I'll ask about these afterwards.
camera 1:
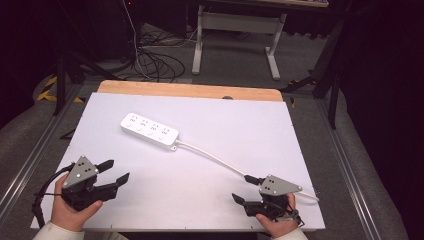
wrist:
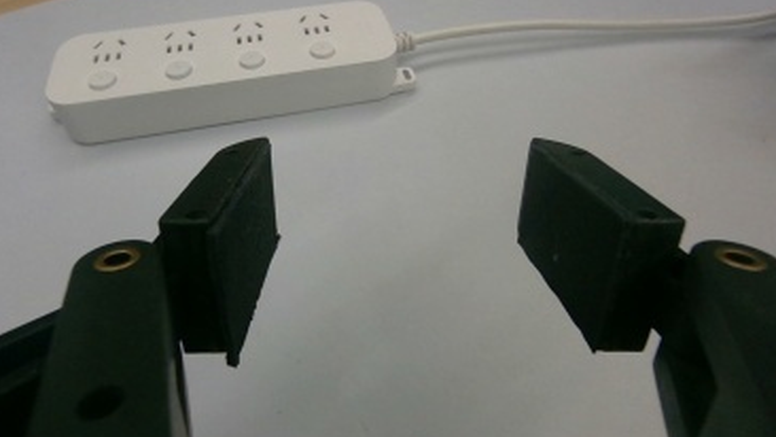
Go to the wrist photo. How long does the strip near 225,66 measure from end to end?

20.1 centimetres

